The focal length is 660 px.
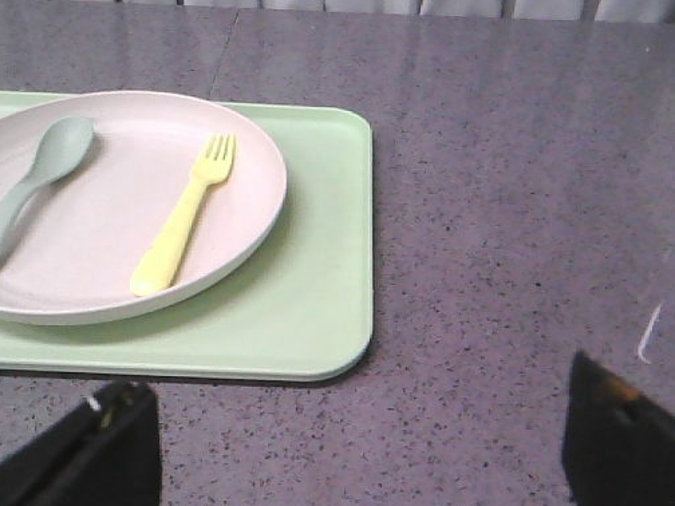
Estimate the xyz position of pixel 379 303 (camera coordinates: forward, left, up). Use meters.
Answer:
(0.379, -0.024, -0.029)

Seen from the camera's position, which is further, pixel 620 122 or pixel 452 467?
pixel 620 122

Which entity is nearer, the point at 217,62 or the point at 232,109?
the point at 232,109

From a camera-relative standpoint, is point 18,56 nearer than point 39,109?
No

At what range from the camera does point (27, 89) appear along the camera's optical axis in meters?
0.544

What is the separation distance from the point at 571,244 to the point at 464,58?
0.263 m

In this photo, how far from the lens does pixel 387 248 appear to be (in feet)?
1.356

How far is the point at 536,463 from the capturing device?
1.005 feet

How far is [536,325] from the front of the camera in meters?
0.369

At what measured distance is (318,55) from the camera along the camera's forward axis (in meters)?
0.610

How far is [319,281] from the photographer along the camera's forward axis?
386mm

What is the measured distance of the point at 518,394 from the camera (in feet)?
1.098

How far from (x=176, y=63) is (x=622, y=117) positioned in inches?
15.14

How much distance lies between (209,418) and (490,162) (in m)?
0.284

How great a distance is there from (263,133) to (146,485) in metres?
0.363

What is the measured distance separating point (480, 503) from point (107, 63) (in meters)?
0.480

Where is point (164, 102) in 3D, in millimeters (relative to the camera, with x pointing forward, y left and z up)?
(489, 128, 111)

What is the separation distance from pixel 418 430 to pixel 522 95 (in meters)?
0.352

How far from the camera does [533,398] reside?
1.092 ft

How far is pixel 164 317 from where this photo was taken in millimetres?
362

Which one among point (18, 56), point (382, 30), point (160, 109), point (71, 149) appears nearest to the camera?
point (71, 149)

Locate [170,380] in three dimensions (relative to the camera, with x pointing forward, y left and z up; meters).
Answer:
(0.337, 0.084, -0.065)

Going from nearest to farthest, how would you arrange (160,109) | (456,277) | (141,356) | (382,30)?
1. (141,356)
2. (456,277)
3. (160,109)
4. (382,30)
